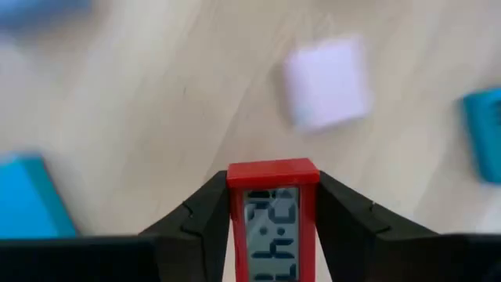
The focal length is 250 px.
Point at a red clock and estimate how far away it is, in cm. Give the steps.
Location: (272, 185)
Opposite edges: (232, 220), (314, 220)
Size in pixels = 314 - 232 = 82 px
True size ≈ 2.9 cm
Depth = focal length · true size / size in pixels = 250 · 2.9 / 82 = 8.8 cm
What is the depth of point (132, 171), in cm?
16.1
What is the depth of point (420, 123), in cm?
17.7
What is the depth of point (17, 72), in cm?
15.4
